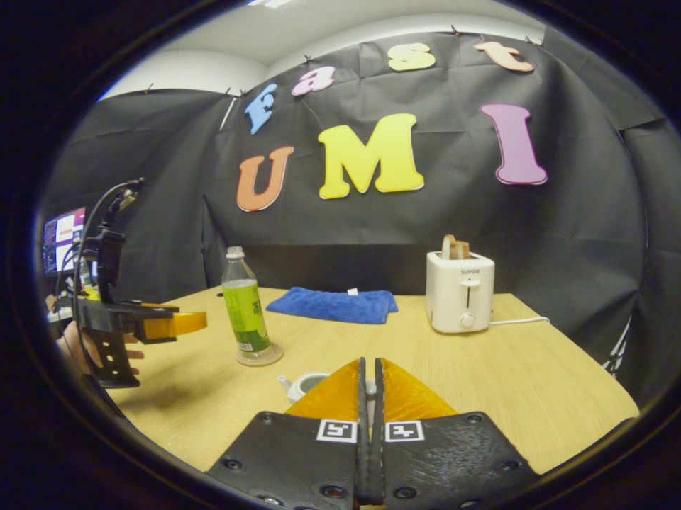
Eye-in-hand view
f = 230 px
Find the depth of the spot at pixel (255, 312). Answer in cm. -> That's 34.3 cm.
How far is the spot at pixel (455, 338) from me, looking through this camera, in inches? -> Estimated at 14.9 in.
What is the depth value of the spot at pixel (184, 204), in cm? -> That's 110.6 cm.
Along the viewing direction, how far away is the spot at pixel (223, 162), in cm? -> It's roughly 118.2 cm from the lens.
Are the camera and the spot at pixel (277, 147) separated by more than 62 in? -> no
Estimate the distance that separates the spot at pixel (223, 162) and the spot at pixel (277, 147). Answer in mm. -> The distance is about 486 mm.
